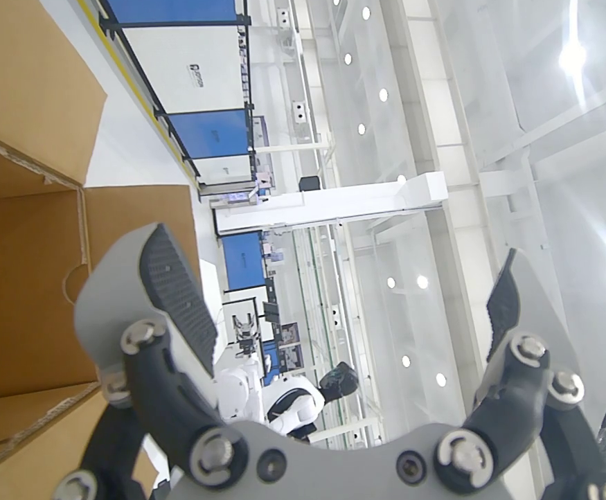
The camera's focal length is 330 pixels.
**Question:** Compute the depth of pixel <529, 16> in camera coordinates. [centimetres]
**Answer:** 359.1cm

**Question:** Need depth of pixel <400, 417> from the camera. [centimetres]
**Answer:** 694.7cm

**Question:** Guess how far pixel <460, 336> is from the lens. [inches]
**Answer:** 211.1in

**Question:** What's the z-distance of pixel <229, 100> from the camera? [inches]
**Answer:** 139.2in

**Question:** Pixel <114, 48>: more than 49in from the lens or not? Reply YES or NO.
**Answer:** YES

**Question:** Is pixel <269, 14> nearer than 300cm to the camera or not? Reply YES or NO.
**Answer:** NO

